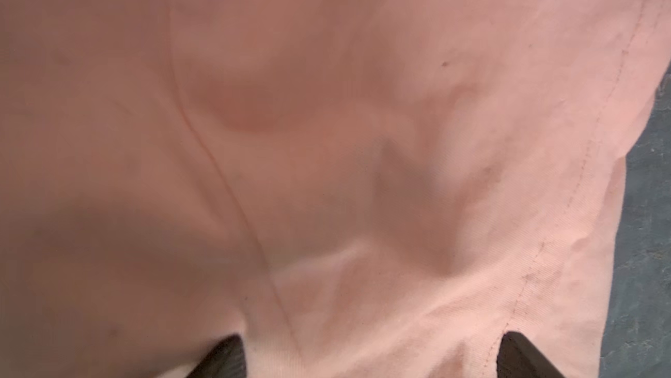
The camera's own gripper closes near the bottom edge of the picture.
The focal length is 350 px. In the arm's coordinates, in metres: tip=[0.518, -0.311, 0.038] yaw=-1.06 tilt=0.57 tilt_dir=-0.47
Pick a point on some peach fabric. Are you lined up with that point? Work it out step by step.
Peach fabric: pixel (264, 19)
Where the gripper would land: (338, 324)
Error right in the picture ≈ -0.019 m
Error up in the picture ≈ 0.085 m
Picture right, in the arm's axes = (cos(yaw), sin(yaw)) = (cos(-1.06), sin(-1.06)) = (0.489, -0.872)
Picture up, in the arm's axes = (-sin(yaw), cos(yaw)) = (0.872, 0.489)
Move = error right × picture right + error up × picture up = -0.019 × (0.489, -0.872) + 0.085 × (0.872, 0.489) = (0.065, 0.058) m
New position = tip + move = (0.518, -0.311) + (0.065, 0.058) = (0.583, -0.253) m
Length of the move = √(0.065² + 0.058²) = 0.087 m
Lined up (within 0.02 m)? 0.087 ≥ 0.02, so no
